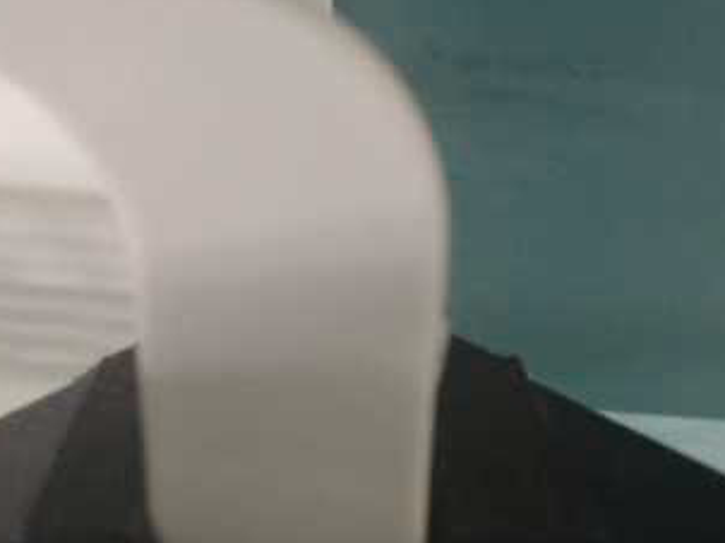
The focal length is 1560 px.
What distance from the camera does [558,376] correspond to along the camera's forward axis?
23.3cm

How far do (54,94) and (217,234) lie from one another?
0.042 ft

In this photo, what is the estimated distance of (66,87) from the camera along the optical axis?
88 millimetres

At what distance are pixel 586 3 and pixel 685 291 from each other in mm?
46

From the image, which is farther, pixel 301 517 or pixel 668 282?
pixel 668 282

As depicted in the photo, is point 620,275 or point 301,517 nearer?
point 301,517

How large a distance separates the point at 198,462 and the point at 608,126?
120 millimetres

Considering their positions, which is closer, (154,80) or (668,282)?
(154,80)

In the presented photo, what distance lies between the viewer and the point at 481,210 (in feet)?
0.719

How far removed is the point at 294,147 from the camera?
0.090 metres

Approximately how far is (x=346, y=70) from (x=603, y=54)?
4.80 inches

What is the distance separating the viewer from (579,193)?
216mm

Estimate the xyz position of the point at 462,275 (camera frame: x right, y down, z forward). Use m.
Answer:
(0.014, 0.001, 0.226)

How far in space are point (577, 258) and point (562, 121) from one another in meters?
0.022

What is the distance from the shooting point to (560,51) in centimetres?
20.5

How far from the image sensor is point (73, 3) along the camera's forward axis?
0.085 meters

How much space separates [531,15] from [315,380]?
11.4 centimetres

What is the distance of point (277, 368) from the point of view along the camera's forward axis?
98mm

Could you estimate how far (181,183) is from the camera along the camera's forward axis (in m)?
0.091

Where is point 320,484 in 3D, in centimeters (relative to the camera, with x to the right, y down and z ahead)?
(-0.3, 1.4, 10.2)

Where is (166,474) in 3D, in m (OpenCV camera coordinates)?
(-0.013, 0.013, 0.102)
